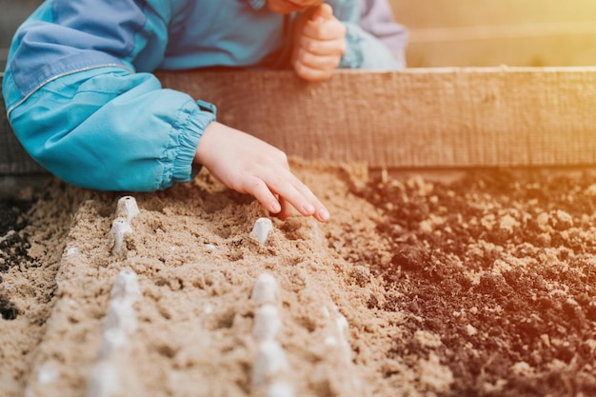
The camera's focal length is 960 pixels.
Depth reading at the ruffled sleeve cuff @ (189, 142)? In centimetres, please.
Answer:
83.6 cm
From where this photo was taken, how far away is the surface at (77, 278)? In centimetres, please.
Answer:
70.6 cm
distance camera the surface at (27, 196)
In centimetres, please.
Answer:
93.0 cm
